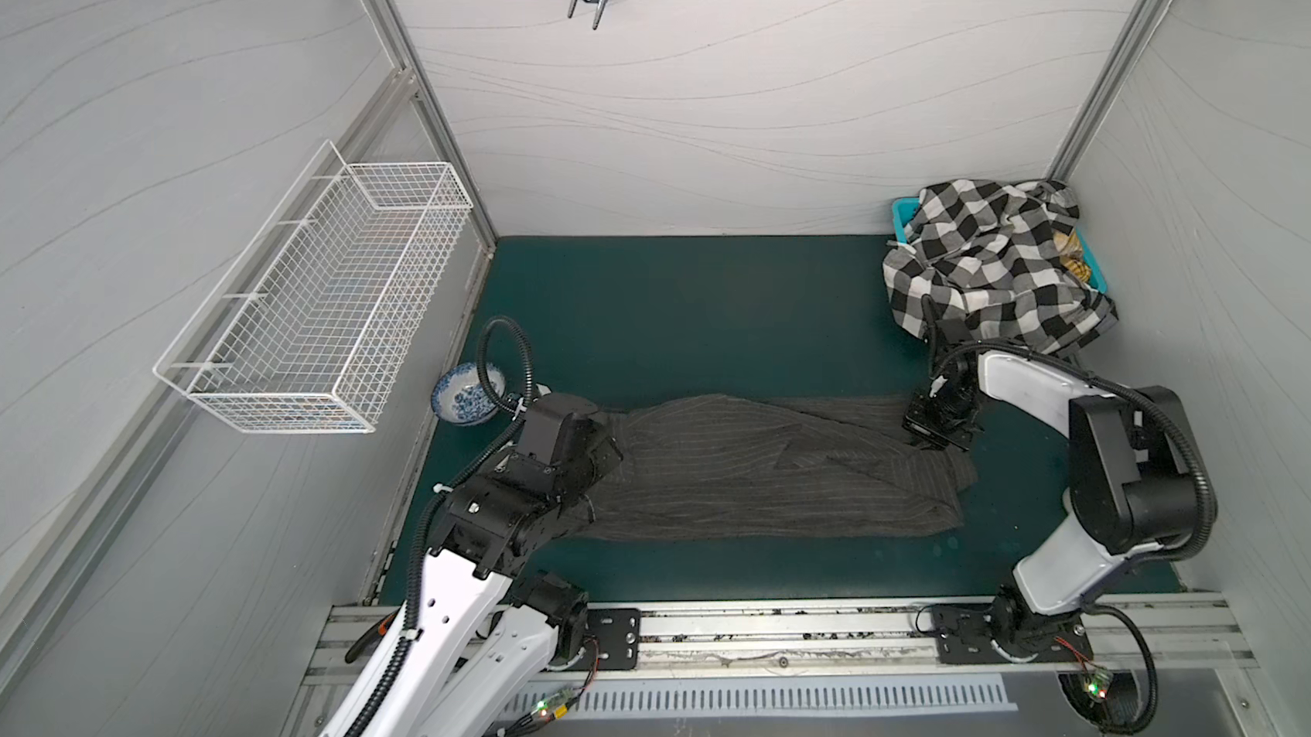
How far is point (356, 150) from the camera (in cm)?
80.1
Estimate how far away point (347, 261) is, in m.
0.76
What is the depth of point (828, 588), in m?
0.80
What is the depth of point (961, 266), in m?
1.05
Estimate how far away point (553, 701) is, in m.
0.69
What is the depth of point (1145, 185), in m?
0.94
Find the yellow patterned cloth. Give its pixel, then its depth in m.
(1065, 243), 1.082 m
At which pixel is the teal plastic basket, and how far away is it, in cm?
(903, 211), 116.8 cm
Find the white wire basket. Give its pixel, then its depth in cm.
(305, 335), 68.7 cm
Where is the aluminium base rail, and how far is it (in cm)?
(792, 639), 76.3 cm
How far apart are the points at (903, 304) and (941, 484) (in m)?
0.32
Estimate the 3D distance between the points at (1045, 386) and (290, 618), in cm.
93.0
